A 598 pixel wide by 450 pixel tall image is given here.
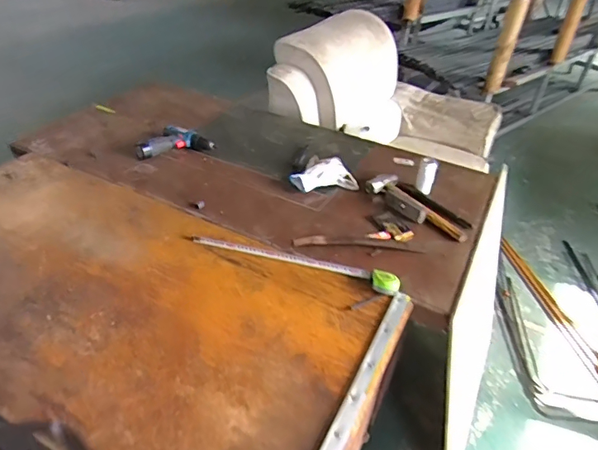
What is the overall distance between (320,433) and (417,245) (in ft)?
1.825

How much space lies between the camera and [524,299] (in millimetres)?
2087

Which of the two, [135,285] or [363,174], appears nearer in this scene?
[135,285]

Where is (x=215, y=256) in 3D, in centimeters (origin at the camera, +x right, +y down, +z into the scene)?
(-19.5, 7.3, 108.6)

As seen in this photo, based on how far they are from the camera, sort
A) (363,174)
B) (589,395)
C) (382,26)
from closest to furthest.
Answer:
(363,174) → (589,395) → (382,26)

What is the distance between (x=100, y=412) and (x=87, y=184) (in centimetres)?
71.5

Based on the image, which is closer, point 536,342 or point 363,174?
point 363,174

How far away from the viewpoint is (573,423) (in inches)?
64.26

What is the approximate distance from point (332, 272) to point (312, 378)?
0.925ft

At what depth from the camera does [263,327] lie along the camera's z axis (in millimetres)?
916

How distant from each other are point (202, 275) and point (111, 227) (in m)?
0.298

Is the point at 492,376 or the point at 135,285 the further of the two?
the point at 492,376

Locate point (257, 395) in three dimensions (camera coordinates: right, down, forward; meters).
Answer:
(-0.073, 0.297, 0.805)

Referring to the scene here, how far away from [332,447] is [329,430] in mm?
34

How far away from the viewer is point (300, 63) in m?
1.915

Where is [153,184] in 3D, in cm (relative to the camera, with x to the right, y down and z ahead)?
(-41.0, -11.3, 130.0)

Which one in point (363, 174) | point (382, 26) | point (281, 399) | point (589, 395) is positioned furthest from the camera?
point (382, 26)

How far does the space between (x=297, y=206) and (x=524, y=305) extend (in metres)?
1.338

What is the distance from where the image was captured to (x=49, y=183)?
4.175ft

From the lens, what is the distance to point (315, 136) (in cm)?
167.9

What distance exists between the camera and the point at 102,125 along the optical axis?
5.229 feet

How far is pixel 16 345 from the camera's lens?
854 mm

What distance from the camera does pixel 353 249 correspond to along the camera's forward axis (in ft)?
3.667
